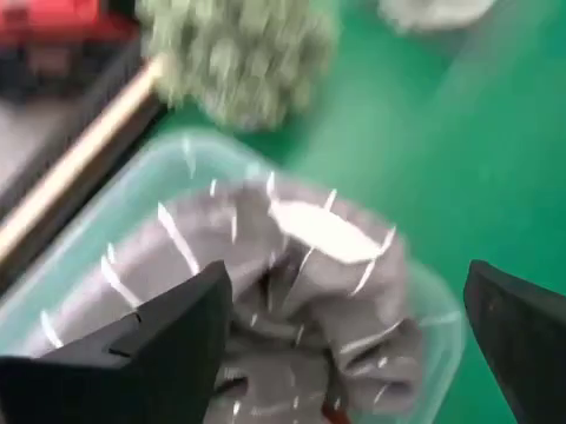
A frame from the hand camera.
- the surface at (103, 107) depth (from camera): 32.4 cm
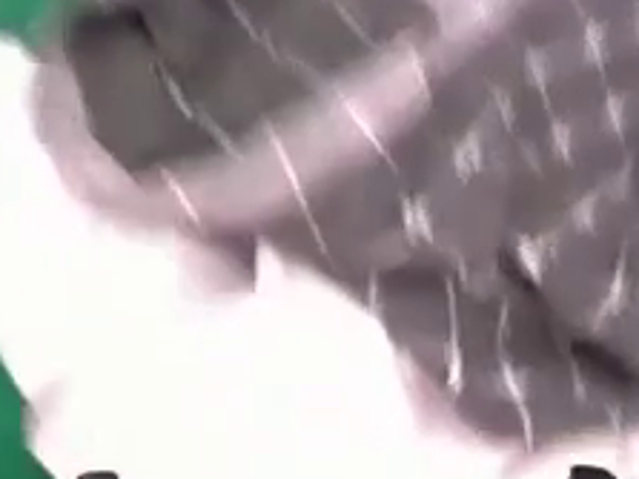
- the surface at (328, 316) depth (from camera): 28.3 cm
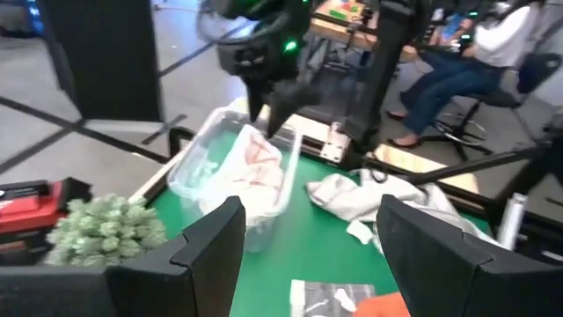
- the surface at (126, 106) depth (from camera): 187.3 cm
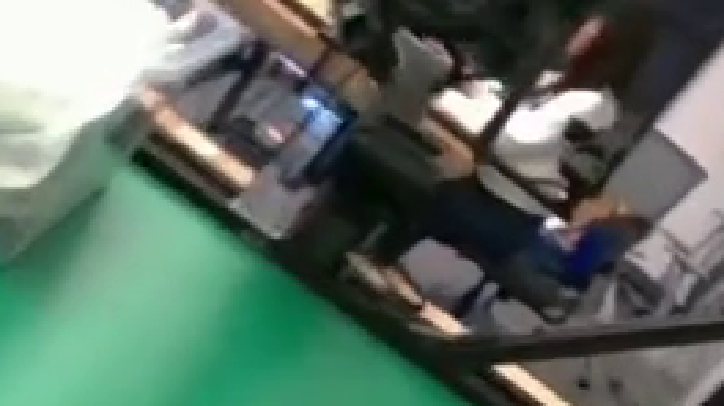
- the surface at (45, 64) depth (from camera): 44.0 cm
